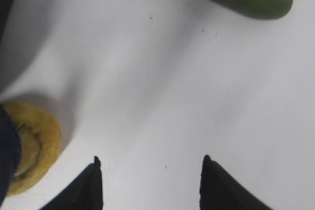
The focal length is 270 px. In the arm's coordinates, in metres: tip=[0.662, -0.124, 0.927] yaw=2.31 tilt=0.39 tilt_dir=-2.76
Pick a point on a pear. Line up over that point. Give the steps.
Pear: pixel (31, 147)
Where the gripper would land: (128, 141)
Error right in the picture ≈ -0.074 m
Error up in the picture ≈ 0.002 m
Picture right, in the arm's axes = (cos(yaw), sin(yaw)) = (cos(2.31), sin(2.31)) = (-0.674, 0.739)
Picture up, in the arm's axes = (-sin(yaw), cos(yaw)) = (-0.739, -0.674)
Move = error right * picture right + error up * picture up = -0.074 * (-0.674, 0.739) + 0.002 * (-0.739, -0.674) = (0.048, -0.056) m
Goal = tip + move = (0.662, -0.124) + (0.048, -0.056) = (0.710, -0.180) m
Length of the move = sqrt(0.048^2 + (-0.056)^2) = 0.074 m
Lined up to begin with (within 0.02 m)? 0.074 >= 0.02, so no
